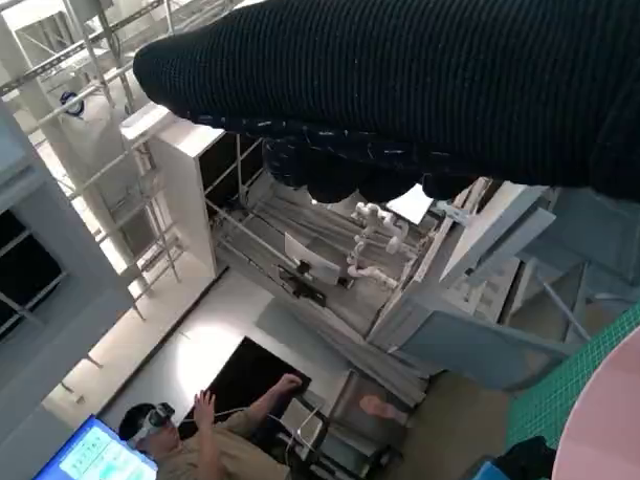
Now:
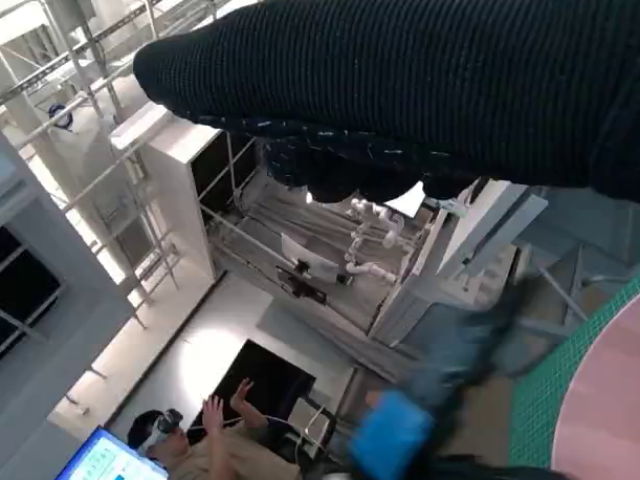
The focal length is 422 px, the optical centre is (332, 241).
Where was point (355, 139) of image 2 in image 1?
on the gripper
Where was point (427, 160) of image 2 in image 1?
on the gripper
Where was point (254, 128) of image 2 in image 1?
on the gripper
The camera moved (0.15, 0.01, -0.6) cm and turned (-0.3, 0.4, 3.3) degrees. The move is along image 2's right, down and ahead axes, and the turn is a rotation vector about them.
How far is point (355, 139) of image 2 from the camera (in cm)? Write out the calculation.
Same point in image 1: it moves with the camera, so can't triangulate
Estimated depth ≈ 7.3 cm
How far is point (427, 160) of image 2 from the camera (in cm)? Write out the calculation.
Same point in image 1: it moves with the camera, so can't triangulate
Estimated depth ≈ 7.1 cm
